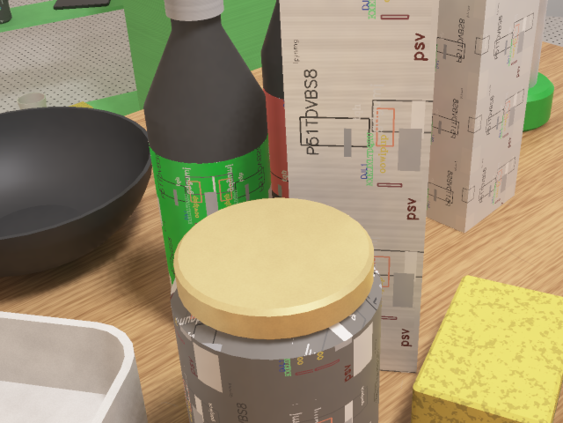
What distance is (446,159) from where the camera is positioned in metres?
0.547

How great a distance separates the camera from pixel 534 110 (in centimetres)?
68.0

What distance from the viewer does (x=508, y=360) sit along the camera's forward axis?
1.301ft

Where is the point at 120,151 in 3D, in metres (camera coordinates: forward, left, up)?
(0.617, 0.127, 0.048)

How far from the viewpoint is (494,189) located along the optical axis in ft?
1.884

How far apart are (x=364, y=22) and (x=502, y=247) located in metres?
0.261

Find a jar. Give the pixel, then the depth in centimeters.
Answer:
(278, 315), 28.7 centimeters

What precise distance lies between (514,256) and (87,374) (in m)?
0.294

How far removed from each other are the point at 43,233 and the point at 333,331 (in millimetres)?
248

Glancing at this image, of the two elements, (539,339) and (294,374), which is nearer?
(294,374)

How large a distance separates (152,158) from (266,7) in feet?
3.776

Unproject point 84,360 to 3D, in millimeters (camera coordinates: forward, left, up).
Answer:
(429, 108, -82)

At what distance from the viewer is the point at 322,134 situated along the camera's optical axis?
37.4 cm

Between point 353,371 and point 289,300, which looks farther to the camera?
point 353,371

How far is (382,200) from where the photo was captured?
38.8 centimetres

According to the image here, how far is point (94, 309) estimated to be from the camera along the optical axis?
51.1cm

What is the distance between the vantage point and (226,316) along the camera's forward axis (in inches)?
11.51

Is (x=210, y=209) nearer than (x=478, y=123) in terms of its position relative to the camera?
Yes
